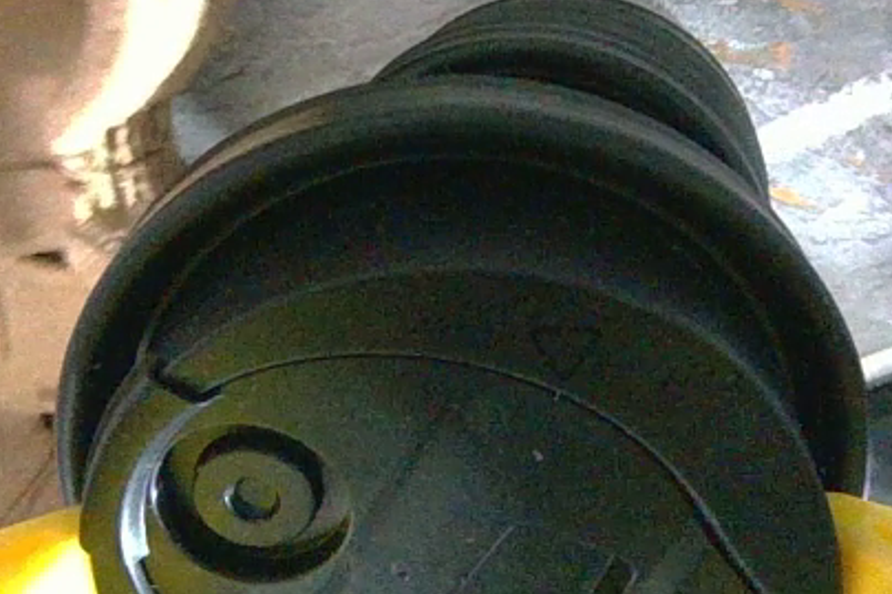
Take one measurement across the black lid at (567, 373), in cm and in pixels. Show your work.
True size ≈ 8.0 cm
Edge pixels: (62, 373), (859, 373)
Size in the image = 859 − 62 = 797 px
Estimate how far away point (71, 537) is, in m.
0.082
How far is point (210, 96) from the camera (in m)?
0.207
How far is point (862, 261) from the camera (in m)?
0.193
